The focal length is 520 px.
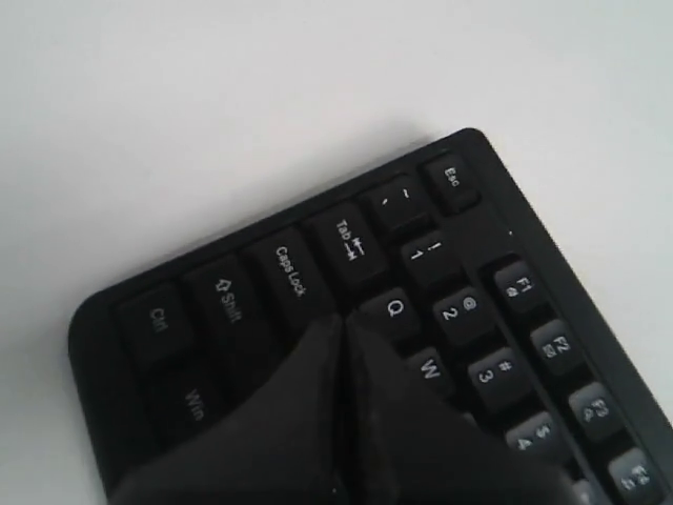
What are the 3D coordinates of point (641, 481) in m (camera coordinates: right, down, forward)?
(0.081, 0.066, 0.138)

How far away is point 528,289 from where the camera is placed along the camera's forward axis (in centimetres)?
15.1

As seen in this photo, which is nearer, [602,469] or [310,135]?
[602,469]

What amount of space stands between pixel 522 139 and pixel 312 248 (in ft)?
0.30

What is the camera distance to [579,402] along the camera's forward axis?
0.466 ft

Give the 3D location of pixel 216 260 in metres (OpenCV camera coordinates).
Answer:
(-0.034, 0.008, 0.148)

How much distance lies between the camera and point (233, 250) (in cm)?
15.1

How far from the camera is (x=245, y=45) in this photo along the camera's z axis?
19.1 cm

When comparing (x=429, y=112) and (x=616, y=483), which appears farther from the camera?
(x=429, y=112)

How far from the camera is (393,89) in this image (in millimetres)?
192

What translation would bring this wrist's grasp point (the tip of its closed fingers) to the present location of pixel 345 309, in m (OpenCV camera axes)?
(0.001, -0.012, 0.026)

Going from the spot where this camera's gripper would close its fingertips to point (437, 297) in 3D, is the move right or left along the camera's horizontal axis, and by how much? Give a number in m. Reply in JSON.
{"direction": "right", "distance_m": 0.028}

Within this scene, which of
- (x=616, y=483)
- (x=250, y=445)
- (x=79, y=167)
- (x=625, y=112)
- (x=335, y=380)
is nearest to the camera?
(x=250, y=445)

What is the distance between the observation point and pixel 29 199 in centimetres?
16.6

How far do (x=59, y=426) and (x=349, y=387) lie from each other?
0.10m

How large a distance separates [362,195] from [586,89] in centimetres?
10.6

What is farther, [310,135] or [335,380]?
[310,135]

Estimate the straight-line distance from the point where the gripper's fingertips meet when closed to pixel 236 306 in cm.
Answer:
3.9

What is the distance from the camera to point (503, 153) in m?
0.19

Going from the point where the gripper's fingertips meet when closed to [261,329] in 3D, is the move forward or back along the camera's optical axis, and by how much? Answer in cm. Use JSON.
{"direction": "forward", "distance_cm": 2.2}

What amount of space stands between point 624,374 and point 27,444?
6.62 inches

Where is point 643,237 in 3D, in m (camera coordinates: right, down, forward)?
(0.108, 0.002, 0.184)

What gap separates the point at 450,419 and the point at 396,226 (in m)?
0.09

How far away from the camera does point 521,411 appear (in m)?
0.14

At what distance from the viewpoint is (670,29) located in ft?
0.70

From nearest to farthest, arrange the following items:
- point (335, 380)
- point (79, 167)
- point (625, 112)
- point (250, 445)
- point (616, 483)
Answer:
1. point (250, 445)
2. point (335, 380)
3. point (616, 483)
4. point (79, 167)
5. point (625, 112)

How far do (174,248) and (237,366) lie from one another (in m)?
0.05
